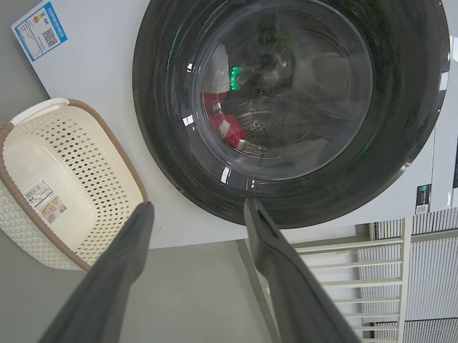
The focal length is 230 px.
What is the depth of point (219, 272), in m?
1.163
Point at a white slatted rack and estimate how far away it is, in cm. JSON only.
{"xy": [378, 276], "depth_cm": 157.9}
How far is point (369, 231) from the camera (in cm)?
144.2
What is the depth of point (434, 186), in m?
0.390
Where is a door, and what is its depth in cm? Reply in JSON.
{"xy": [401, 95], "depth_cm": 31.3}
